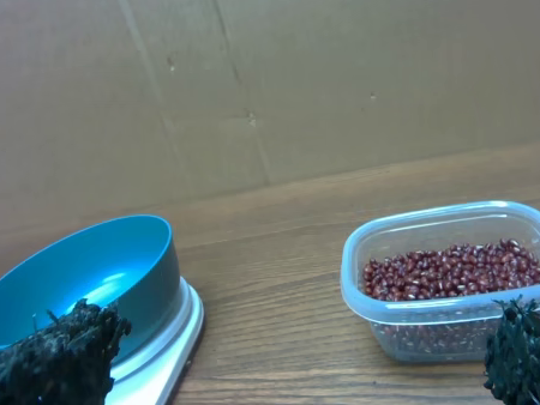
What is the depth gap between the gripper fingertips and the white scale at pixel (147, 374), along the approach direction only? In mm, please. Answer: 148
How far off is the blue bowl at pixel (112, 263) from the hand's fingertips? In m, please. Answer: 0.378
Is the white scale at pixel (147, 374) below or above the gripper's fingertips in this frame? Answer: below
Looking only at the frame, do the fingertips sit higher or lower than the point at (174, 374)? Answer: higher
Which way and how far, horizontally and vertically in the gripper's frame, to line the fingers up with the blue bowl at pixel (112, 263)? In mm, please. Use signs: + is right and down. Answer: -210, 171
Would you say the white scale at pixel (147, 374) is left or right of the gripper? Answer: left
